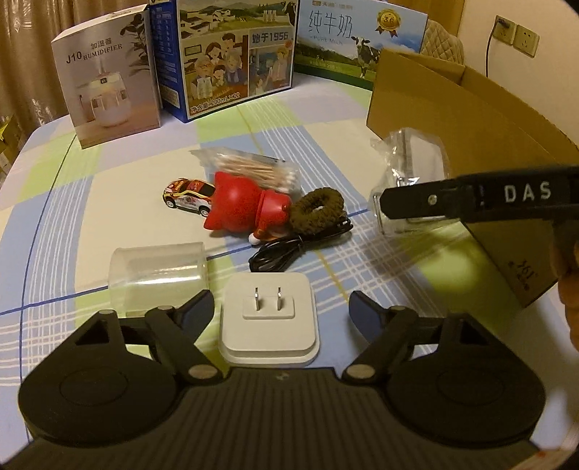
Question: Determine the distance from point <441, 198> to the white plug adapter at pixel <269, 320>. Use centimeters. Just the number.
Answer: 11.8

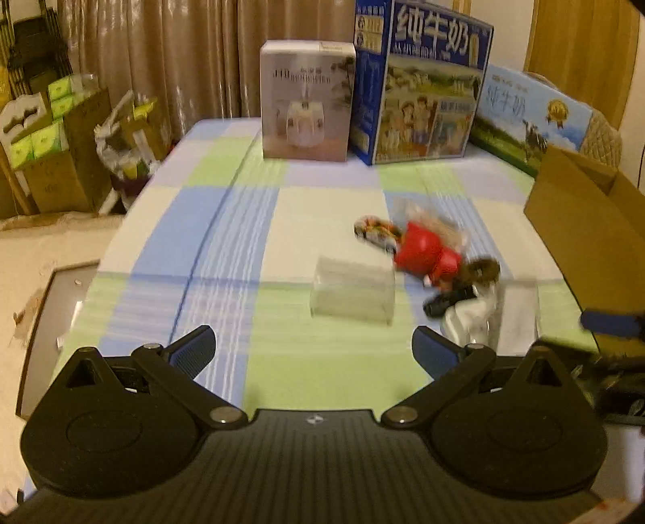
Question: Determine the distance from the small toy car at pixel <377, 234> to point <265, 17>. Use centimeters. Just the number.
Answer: 131.8

